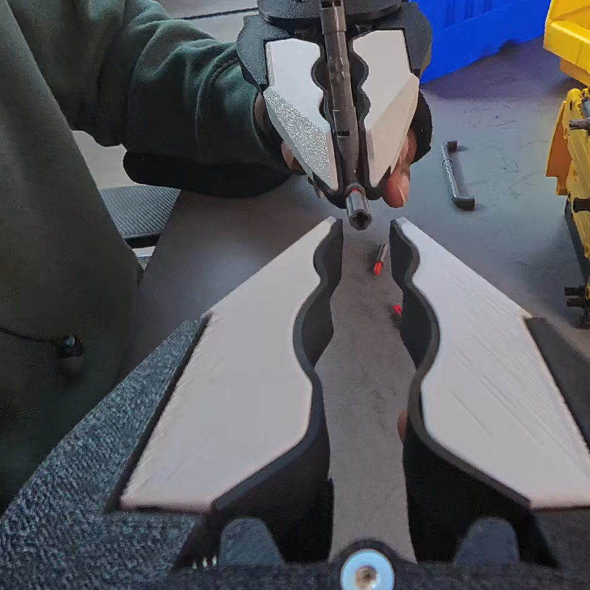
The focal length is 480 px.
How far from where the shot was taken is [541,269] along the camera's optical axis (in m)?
0.281

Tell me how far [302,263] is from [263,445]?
0.050m

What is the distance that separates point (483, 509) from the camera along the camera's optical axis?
6.5 centimetres

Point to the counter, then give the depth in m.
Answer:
(512,132), 0.382 m

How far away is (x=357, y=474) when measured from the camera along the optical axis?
9.09 inches

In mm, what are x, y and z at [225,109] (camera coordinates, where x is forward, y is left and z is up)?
(344, 46, 132)

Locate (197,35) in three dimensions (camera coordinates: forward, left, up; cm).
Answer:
(38.8, 7.4, 20.8)

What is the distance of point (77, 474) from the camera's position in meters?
0.073

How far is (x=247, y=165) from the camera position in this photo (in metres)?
0.389

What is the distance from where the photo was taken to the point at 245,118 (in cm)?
33.2

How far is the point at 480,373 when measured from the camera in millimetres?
79

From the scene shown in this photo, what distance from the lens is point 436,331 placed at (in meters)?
0.090

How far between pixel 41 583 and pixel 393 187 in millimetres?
192
